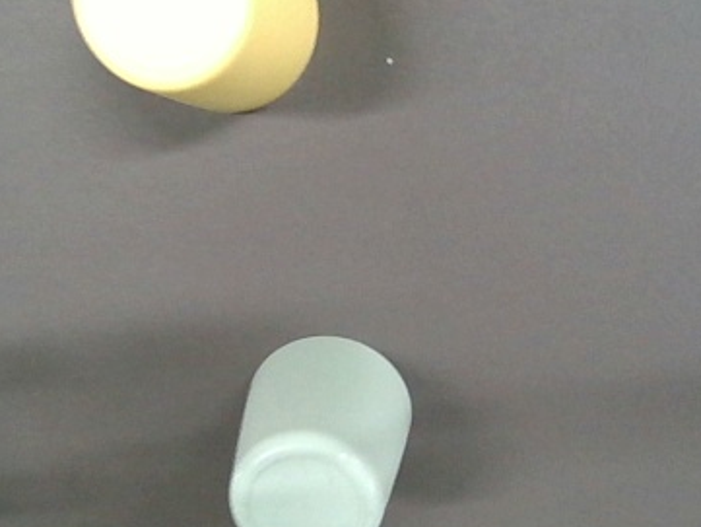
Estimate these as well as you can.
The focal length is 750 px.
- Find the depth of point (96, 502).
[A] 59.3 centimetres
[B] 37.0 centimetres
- [B]
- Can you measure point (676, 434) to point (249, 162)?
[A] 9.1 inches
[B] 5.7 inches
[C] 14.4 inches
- [A]
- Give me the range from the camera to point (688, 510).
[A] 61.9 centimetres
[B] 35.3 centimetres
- [B]
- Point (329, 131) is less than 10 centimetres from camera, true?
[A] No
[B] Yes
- [A]
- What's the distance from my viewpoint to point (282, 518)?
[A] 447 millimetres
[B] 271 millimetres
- [B]
